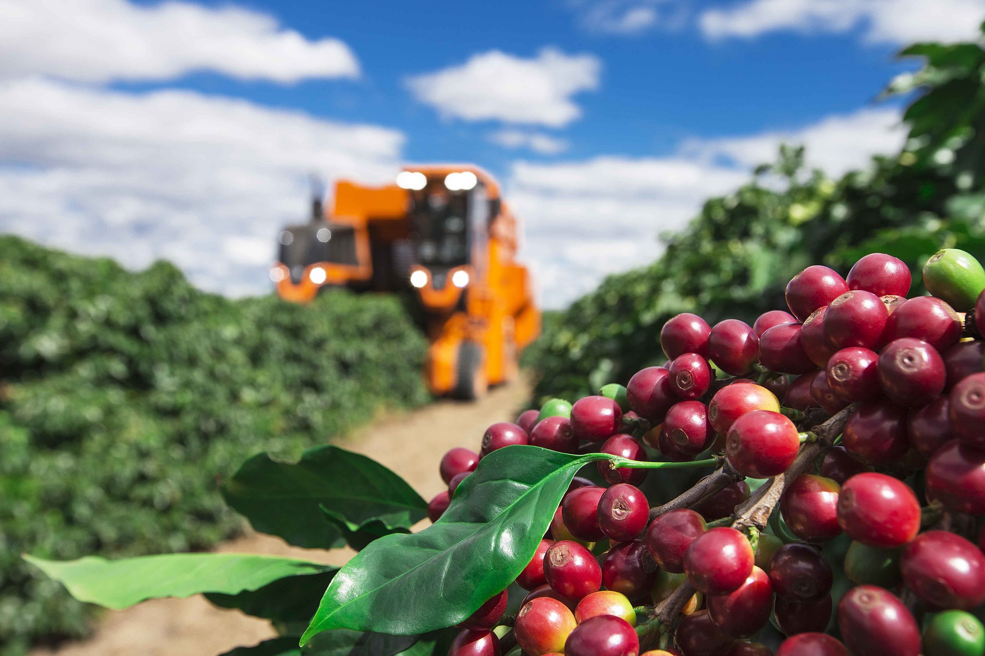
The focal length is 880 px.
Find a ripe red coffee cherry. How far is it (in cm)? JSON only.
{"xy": [879, 511], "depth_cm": 15.6}
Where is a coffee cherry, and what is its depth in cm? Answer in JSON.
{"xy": [925, 323], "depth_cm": 17.1}
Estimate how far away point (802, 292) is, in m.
0.196
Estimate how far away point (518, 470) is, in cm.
20.2
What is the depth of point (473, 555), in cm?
19.1
